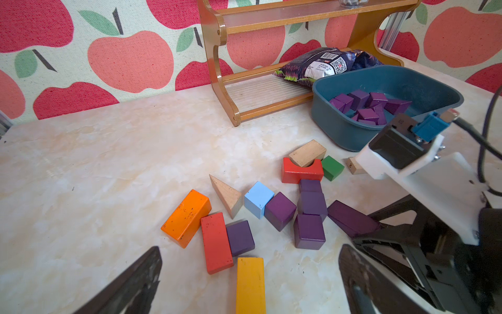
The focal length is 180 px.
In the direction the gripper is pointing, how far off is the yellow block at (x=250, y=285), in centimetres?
Something like 4.2 cm.

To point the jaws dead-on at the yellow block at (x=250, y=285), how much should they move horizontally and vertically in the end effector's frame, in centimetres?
Move the gripper 0.2 cm right and 10.9 cm down.

